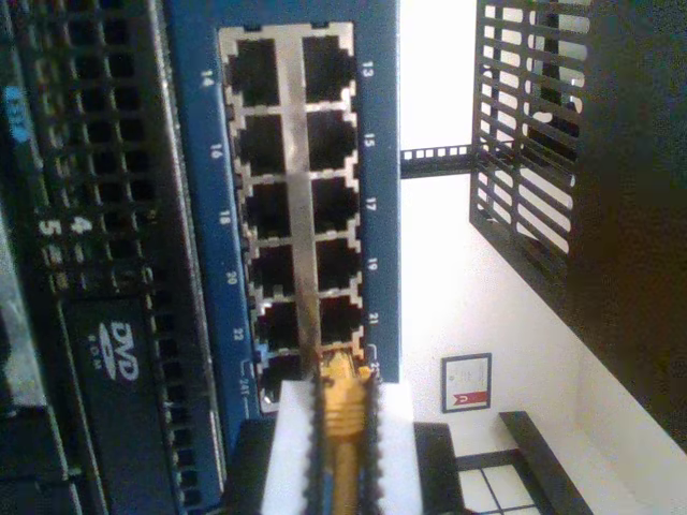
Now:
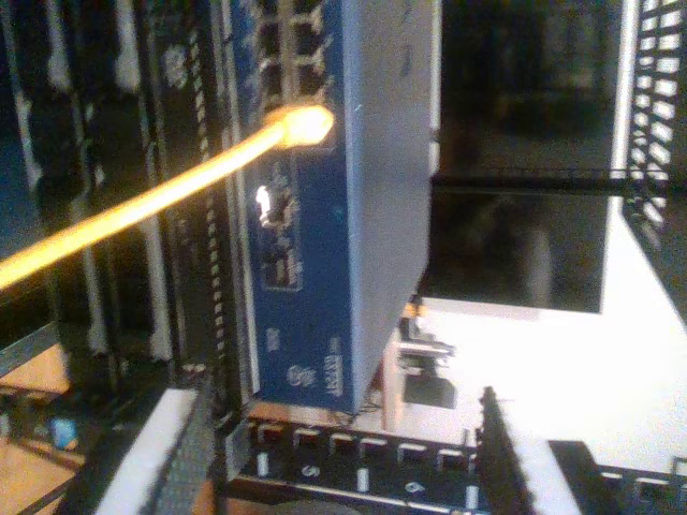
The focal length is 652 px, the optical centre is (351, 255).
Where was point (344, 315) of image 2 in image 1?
out of view
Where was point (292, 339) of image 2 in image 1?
out of view
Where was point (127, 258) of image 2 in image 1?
out of view
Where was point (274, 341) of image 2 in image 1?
out of view
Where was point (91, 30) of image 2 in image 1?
out of view
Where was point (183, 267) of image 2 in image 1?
out of view
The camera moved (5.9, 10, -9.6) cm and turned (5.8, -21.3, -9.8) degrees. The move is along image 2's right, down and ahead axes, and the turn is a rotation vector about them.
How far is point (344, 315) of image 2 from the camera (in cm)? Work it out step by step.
Same point in image 1: out of view, so can't triangulate
Estimated depth ≈ 26.9 cm
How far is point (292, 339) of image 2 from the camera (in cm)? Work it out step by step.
Same point in image 1: out of view, so can't triangulate
Estimated depth ≈ 27.9 cm
